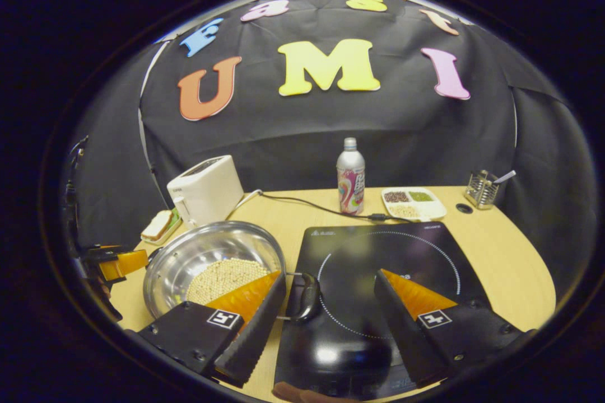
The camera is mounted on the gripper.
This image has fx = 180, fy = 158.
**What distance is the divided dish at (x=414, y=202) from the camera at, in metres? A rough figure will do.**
~0.45 metres.

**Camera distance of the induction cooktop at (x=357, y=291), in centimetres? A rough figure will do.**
~21 centimetres.

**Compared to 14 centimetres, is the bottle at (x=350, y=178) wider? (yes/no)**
No.

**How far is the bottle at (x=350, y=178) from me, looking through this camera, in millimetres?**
~396 millimetres.

